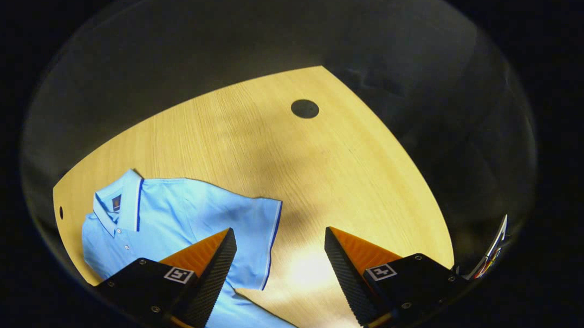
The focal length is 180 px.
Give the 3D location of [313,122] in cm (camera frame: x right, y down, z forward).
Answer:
(3.8, -8.0, 28.6)

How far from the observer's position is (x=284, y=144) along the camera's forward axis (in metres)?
0.259

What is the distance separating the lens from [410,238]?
19.7 centimetres

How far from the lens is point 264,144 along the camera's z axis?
0.258m

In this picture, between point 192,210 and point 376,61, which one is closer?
point 192,210

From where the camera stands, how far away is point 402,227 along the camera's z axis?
20.7cm

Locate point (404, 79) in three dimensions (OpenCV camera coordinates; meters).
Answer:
(0.332, -0.266, 0.362)

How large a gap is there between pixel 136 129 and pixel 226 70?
0.813 feet

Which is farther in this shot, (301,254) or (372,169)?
(372,169)

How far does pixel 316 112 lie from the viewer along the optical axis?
29.7 centimetres

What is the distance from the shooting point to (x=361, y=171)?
24.6cm

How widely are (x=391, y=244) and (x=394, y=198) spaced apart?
0.259ft

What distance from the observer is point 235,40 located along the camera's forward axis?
225 mm

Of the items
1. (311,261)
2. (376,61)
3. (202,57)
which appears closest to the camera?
(311,261)

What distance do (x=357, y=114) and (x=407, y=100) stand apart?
0.284 metres

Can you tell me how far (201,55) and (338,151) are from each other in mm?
311

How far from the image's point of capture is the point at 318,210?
21.5cm
